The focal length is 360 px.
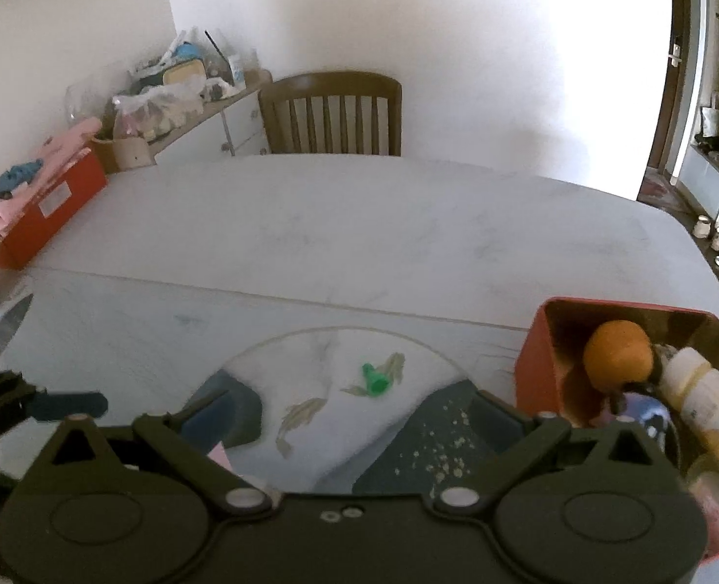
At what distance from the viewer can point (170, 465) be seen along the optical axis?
2.43 inches

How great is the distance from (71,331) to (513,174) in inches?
23.68

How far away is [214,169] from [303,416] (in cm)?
47.5

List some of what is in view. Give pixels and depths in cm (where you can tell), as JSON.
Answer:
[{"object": "wooden chair", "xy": [337, 83], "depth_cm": 96.4}, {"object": "orange ball", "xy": [618, 352], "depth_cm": 19.0}, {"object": "cluttered counter", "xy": [176, 98], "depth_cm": 71.0}, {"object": "cream bottle", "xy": [703, 405]}, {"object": "blue toy", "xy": [649, 412], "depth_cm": 15.2}, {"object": "red tin", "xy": [532, 361], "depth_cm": 21.4}]

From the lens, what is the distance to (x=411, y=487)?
19.9 cm

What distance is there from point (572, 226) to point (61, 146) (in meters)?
0.879

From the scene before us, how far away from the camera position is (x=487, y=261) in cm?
33.9

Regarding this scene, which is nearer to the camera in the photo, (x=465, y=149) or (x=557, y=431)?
(x=557, y=431)

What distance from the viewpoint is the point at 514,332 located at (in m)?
0.277

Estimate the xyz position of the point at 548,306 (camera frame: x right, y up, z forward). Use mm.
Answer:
(123, -8, 215)

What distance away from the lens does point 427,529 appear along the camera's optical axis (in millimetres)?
48

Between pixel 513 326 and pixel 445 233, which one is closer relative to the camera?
pixel 513 326

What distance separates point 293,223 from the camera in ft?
1.346

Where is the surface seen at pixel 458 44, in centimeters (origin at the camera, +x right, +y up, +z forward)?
(28.7, 71.9, 84.7)

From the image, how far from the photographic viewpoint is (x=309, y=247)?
1.228 ft

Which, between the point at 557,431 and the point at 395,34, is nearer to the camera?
the point at 557,431

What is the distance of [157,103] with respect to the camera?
2.198 feet

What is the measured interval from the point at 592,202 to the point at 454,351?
12.97 inches
